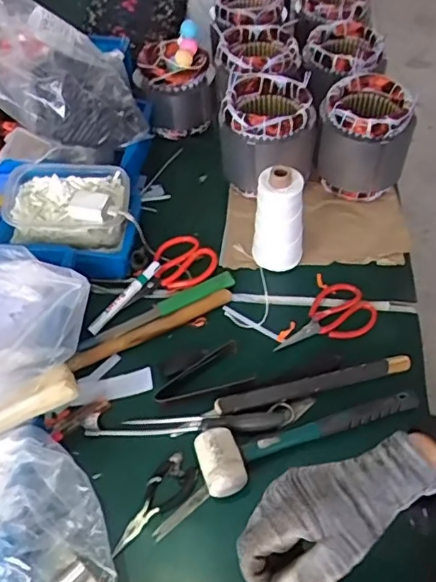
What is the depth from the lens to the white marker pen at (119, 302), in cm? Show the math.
Edges: (159, 262), (90, 332)
True size across the view ≈ 14.5 cm
Apparent size = √((159 − 90)² + (332 − 262)²) = 98 px
Focal length ≈ 560 px
Depth = focal length × true size ÷ apparent size = 560 × 14.5 ÷ 98 = 82.9 cm
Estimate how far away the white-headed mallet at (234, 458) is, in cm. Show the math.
Edges: (207, 492), (415, 393)
True size across the view ≈ 28.5 cm
Apparent size = √((415 − 207)² + (492 − 393)²) = 230 px
Depth = focal length × true size ÷ apparent size = 560 × 28.5 ÷ 230 = 69.4 cm
